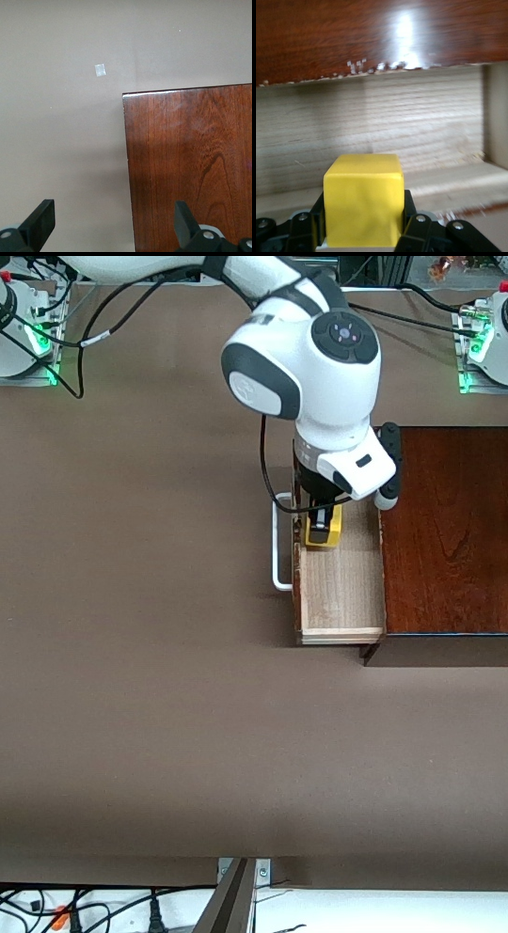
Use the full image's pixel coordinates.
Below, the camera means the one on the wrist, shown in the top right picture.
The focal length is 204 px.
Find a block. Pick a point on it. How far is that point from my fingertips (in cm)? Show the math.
Where the fingertips would meet: at (368, 200), depth ~ 16.4 cm
Block: at (363, 199), depth ~ 12.4 cm
Forward = object depth - fingertip depth = 12.4 - 16.4 = -4.0 cm
Right of the fingertips ~ 0.0 cm
Down from the fingertips ~ -1.5 cm
Straight-line distance = sqrt(forward**2 + right**2 + down**2) = sqrt((-4.0)**2 + 0.0**2 + (-1.5)**2) = 4.3 cm
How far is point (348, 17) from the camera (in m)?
0.12
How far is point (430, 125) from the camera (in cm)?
23.0
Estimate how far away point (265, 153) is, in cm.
21.2
